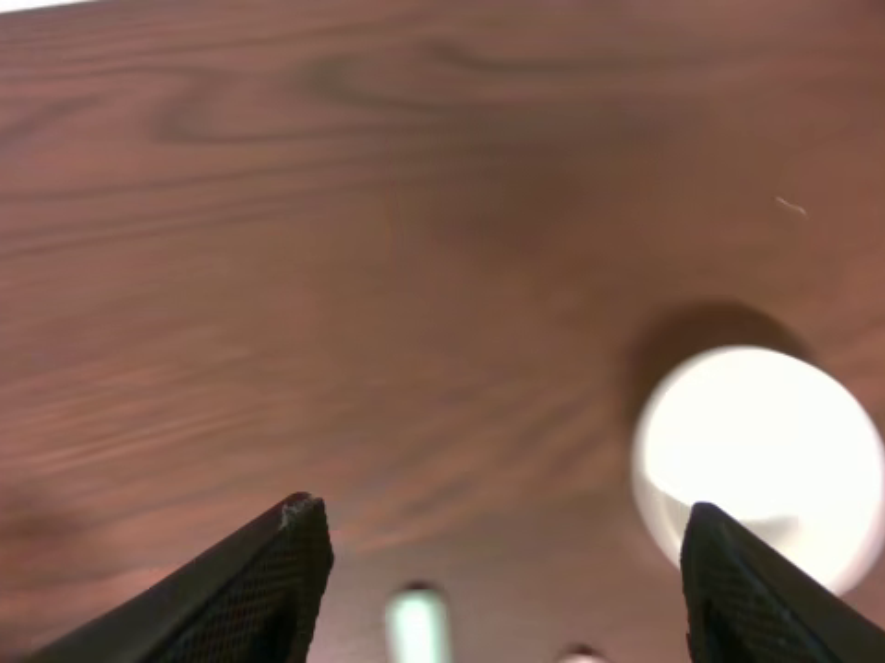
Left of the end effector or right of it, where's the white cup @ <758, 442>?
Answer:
Right.
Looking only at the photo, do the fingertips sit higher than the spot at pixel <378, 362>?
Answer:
No.
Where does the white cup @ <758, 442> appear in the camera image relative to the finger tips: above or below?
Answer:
Above.
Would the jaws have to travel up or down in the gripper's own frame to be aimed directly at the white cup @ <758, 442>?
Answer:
Down.
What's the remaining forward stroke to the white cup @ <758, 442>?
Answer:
207mm.
